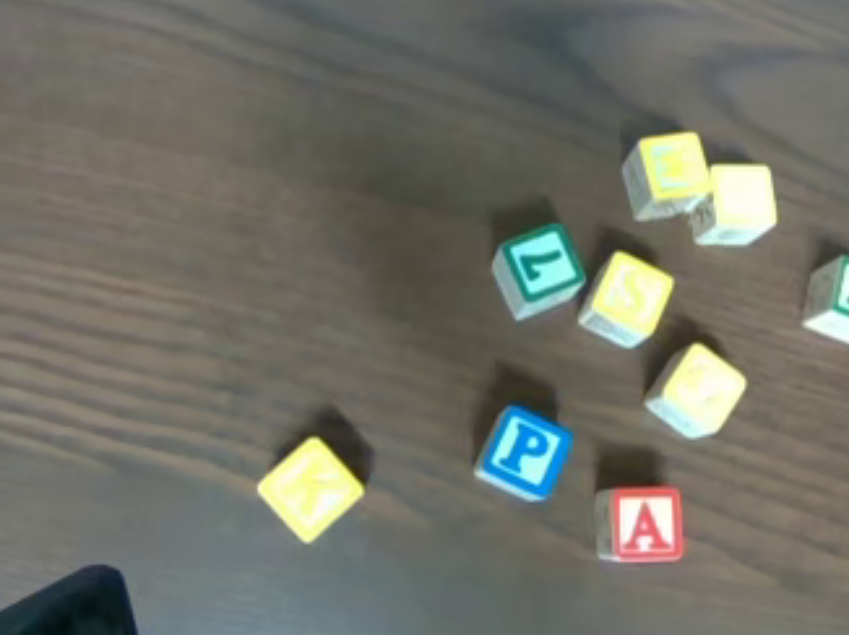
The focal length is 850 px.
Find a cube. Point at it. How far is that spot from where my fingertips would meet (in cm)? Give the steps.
Where the fingertips would meet: pixel (533, 617), depth ≈ 9.5 cm
Cube: pixel (631, 290), depth ≈ 37.5 cm
Ahead = object depth − fingertip depth = 37.5 − 9.5 = 28.0 cm
Right of the fingertips ≈ 4.0 cm
Down from the fingertips ≈ -4.6 cm
Total distance = √(ahead² + right² + down²) = √(28.0² + 4.0² + (-4.6)²) = 28.7 cm
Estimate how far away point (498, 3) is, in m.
0.430
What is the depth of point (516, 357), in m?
0.389
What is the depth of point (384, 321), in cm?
38.2
